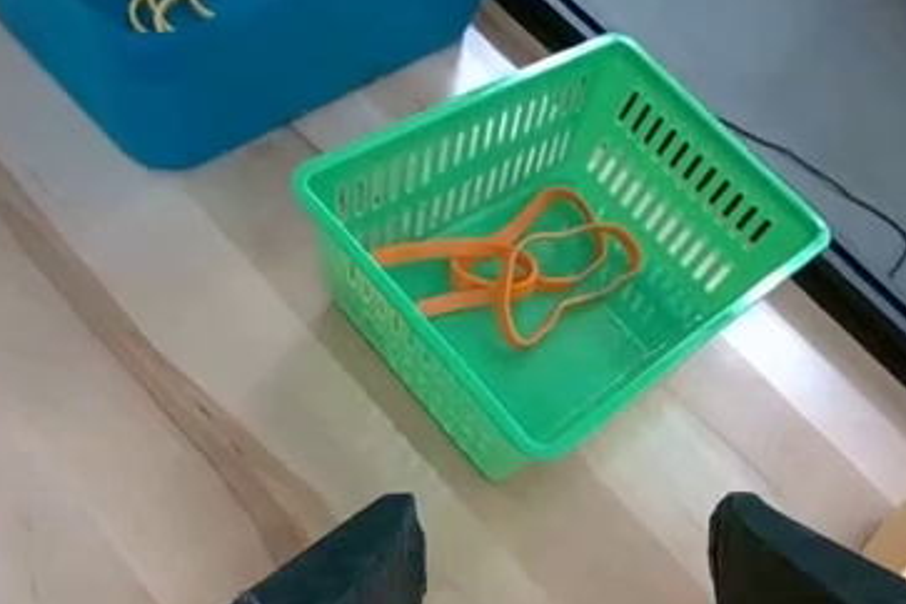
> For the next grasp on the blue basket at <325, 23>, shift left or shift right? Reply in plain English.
My answer: left.
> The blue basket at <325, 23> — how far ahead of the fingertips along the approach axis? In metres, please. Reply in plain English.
It's 0.212 m.
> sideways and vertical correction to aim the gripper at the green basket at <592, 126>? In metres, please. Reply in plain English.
Shift 0.025 m right and 0.042 m up.
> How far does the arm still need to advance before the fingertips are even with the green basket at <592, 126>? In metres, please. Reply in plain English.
About 0.243 m.
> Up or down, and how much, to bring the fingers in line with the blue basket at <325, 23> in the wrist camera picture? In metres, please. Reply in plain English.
Estimate: 0.077 m up.
